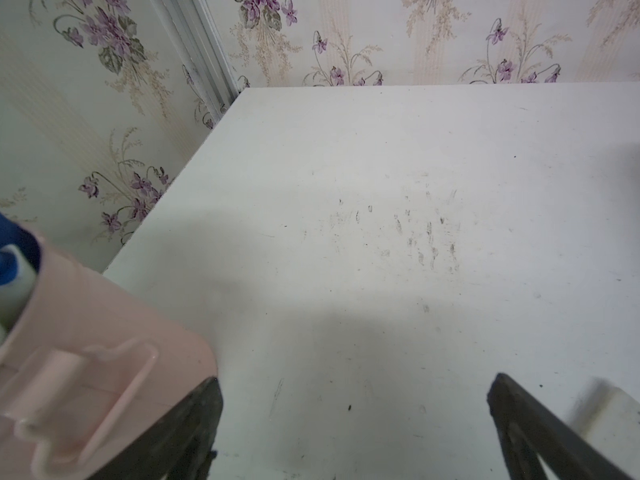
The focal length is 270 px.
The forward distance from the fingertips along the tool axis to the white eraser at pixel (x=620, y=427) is 2.0 centimetres.
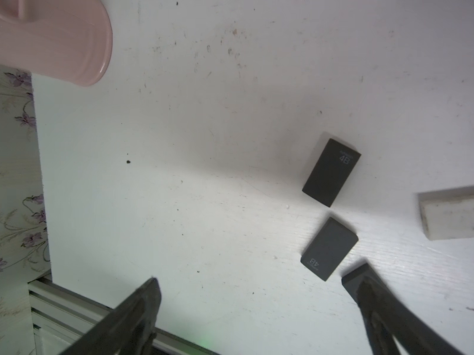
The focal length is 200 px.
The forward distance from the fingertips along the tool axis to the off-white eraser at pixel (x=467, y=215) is 4.1 centimetres.
